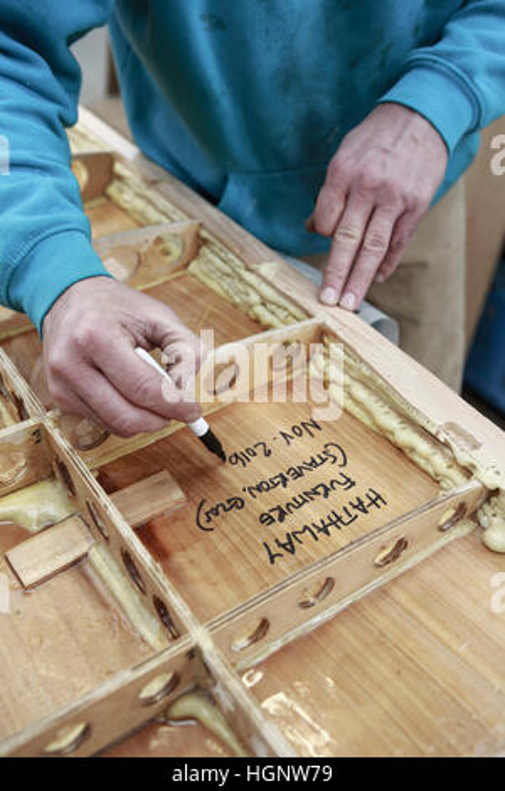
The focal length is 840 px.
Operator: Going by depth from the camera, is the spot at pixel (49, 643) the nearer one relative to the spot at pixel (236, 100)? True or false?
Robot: True.
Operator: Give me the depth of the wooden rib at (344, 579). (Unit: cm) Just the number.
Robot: 72.2
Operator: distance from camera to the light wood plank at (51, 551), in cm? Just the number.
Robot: 75.9
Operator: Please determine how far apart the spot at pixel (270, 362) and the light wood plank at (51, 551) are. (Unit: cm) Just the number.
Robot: 31.7
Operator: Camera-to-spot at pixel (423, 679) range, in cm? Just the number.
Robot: 69.3
